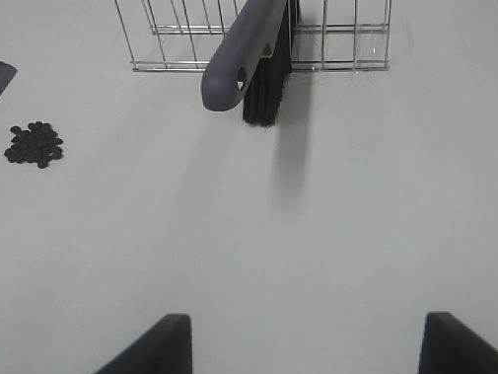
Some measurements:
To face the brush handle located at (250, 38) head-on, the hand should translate 3 centimetres left and 7 centimetres up.
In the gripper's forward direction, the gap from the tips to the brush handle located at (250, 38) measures 30 centimetres.
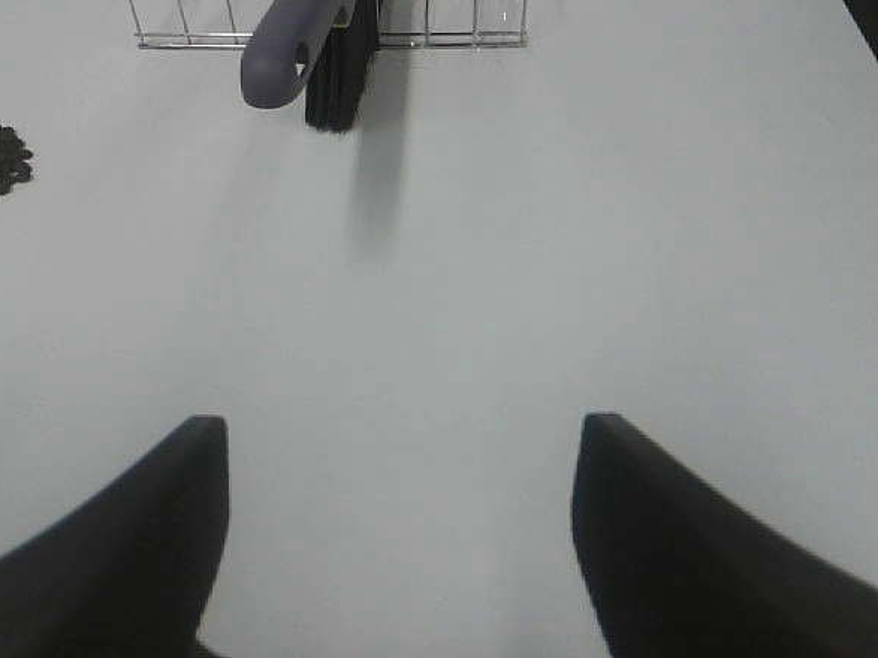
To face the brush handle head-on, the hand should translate 4 centimetres left and 7 centimetres up.
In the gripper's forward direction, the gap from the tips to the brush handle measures 30 centimetres.
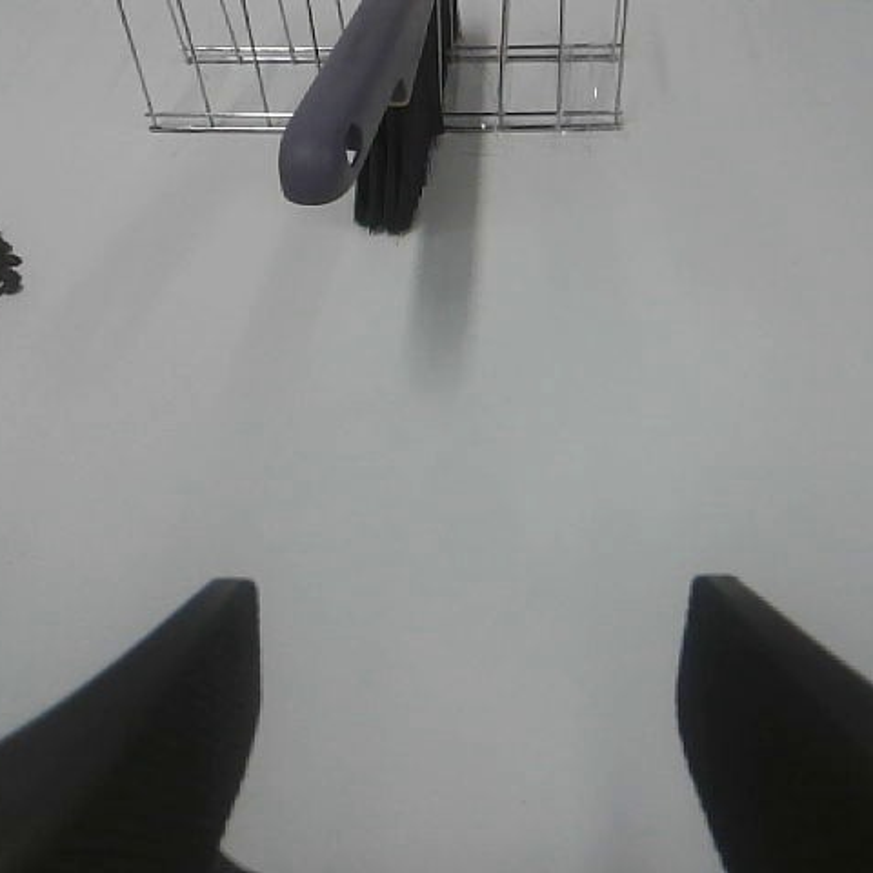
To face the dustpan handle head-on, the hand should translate 3 centimetres left and 7 centimetres up.
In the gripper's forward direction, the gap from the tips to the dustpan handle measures 30 centimetres.
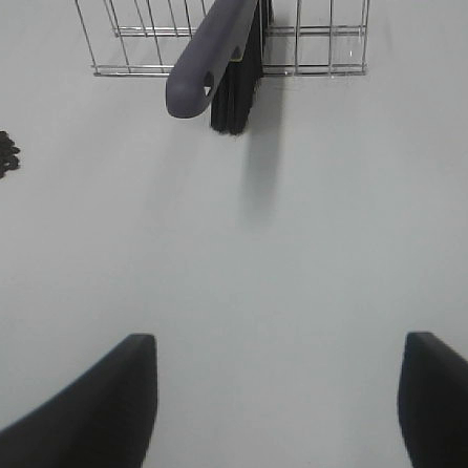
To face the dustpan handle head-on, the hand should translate 4 centimetres left and 7 centimetres up.
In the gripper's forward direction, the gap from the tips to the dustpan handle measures 30 centimetres.
